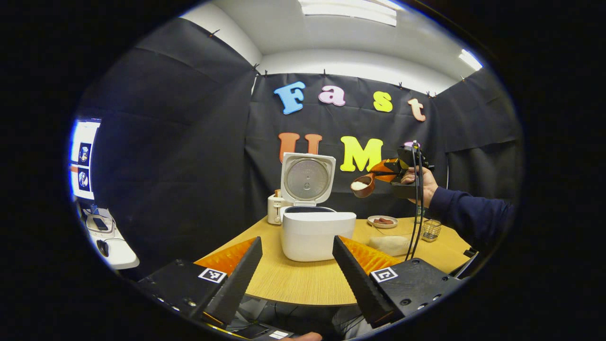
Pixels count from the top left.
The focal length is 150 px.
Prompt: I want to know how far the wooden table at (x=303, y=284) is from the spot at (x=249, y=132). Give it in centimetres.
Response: 109 cm

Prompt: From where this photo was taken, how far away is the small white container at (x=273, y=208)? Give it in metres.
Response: 0.72 m

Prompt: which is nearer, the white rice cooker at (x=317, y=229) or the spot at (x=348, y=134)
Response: the white rice cooker at (x=317, y=229)

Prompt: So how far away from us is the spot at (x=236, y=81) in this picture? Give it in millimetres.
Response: 845 mm

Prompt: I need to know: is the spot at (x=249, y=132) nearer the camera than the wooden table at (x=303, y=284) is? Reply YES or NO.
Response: NO

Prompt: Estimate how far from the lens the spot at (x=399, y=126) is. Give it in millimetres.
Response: 998 mm

